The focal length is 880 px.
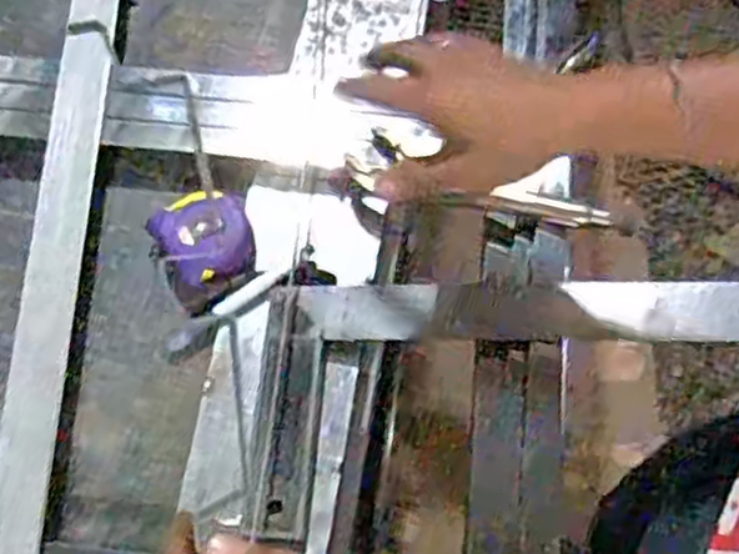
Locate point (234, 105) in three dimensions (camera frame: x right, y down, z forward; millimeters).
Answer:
(-115, -145, 744)

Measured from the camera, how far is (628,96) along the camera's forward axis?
1.587ft

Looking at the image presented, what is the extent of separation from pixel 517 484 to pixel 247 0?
486mm

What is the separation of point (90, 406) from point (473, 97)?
14.21 inches

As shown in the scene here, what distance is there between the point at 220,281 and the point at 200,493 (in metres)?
0.162

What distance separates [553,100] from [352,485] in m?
0.302

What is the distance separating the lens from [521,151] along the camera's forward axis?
20.36 inches

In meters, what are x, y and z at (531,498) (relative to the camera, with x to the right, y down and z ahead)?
(0.109, 0.150, 0.604)

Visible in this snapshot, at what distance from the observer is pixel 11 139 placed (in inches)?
28.40

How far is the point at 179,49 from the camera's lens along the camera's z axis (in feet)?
2.555

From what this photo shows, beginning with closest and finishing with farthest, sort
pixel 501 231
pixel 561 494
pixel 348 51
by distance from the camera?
pixel 561 494 → pixel 501 231 → pixel 348 51

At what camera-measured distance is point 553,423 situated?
24.25 inches

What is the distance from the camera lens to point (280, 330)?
660mm

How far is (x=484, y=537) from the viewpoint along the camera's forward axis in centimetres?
60.0

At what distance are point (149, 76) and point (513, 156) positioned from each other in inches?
14.01

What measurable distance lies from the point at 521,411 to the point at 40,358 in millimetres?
342

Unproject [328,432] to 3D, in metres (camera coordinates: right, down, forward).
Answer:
(-0.029, 0.112, 0.637)

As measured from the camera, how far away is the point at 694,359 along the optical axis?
1.963ft

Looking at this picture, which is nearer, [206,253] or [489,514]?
[489,514]

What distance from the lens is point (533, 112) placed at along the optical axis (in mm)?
505

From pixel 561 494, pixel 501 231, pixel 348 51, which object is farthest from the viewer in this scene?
pixel 348 51

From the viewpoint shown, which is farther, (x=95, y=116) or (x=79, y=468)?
(x=95, y=116)

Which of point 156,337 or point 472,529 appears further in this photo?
point 156,337
